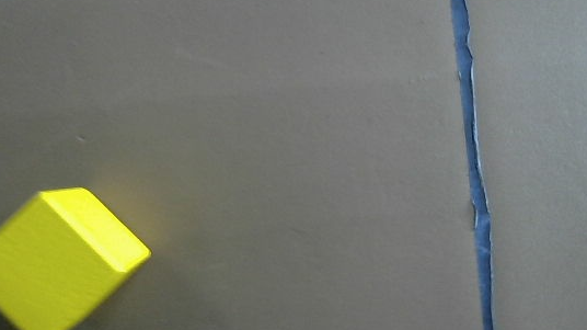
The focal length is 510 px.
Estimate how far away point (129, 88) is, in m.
0.256
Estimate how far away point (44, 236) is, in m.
0.205
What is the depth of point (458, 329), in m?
0.262
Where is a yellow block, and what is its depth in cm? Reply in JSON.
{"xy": [60, 255], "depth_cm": 20.6}
